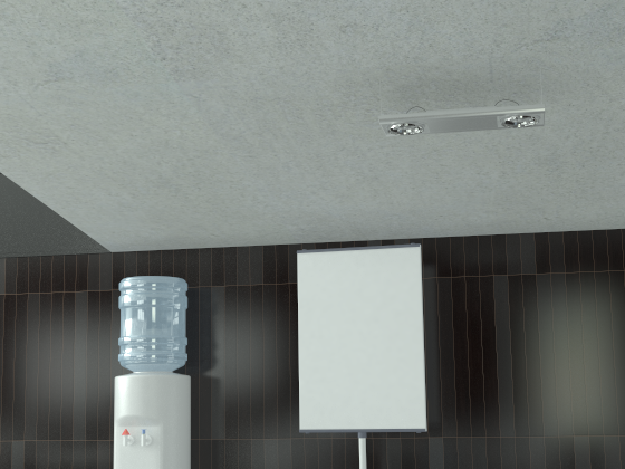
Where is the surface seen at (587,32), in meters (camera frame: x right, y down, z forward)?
(0.94, -0.68, 3.39)

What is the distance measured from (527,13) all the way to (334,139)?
1.20 m

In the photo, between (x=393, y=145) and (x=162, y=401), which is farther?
(x=162, y=401)

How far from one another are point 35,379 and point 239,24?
3247 millimetres

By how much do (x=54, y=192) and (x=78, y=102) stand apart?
1087 millimetres

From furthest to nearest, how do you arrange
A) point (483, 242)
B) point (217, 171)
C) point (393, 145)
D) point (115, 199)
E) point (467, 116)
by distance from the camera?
point (483, 242) → point (115, 199) → point (217, 171) → point (393, 145) → point (467, 116)

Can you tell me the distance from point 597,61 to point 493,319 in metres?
2.09

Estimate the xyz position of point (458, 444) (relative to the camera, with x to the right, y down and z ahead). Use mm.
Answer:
(788, 1138, 5291)

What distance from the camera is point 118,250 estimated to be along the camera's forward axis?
5877 millimetres

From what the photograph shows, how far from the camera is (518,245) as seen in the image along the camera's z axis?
5.41 metres

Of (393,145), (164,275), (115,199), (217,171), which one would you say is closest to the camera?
(393,145)

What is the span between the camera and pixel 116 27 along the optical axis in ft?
11.3

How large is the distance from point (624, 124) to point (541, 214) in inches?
44.1

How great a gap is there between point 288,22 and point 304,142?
3.22 feet

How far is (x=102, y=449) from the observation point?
571cm

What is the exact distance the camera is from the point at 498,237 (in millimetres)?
5439

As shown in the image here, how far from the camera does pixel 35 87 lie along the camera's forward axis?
12.7ft

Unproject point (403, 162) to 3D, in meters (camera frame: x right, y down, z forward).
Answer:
(0.41, -0.32, 4.50)

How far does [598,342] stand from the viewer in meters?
5.22

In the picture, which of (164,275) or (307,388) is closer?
(307,388)

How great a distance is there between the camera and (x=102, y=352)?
229 inches

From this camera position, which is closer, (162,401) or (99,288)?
(162,401)

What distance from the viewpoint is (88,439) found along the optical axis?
226 inches
